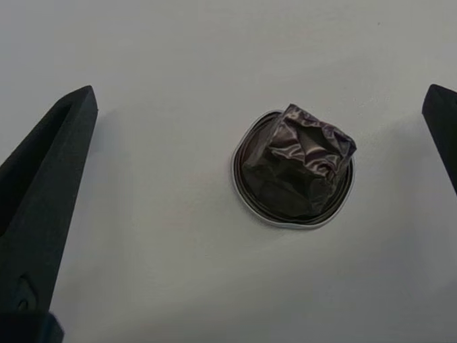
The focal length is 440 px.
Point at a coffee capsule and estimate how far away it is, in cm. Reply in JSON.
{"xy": [294, 166], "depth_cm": 10.6}
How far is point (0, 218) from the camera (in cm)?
8.0
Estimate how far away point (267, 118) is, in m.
0.136
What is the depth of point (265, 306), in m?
0.118
